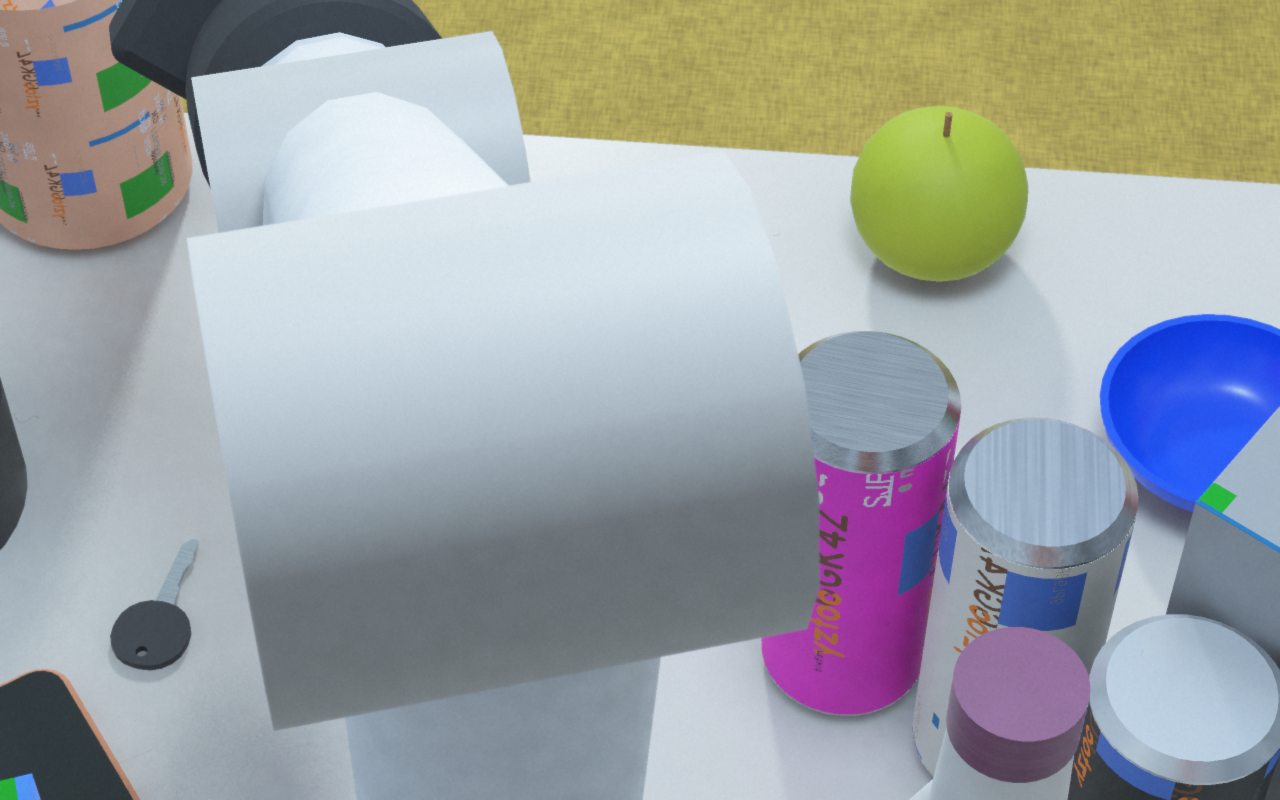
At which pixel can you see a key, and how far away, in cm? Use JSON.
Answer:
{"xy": [156, 622], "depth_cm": 86.4}

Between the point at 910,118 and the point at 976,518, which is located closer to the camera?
the point at 976,518

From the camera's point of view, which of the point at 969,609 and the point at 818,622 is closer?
the point at 969,609

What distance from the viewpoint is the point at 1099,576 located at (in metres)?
0.733

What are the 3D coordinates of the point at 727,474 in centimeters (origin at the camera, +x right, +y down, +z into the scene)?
(1.1, 0.9, 32.2)

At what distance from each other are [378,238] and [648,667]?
3.62 inches

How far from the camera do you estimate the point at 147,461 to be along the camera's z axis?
911 mm

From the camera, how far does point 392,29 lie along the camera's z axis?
68.0cm

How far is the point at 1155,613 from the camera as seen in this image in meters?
0.870

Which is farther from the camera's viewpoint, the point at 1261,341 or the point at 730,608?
the point at 1261,341

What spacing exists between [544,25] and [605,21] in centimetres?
4.9

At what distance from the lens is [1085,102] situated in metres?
2.049

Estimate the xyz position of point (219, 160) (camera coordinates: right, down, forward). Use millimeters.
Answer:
(-93, -53, 585)

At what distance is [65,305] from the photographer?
95.7 centimetres

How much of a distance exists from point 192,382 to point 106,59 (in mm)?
117

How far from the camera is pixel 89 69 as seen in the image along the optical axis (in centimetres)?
90.3

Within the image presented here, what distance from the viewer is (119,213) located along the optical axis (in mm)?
958

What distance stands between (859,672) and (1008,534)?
113 millimetres
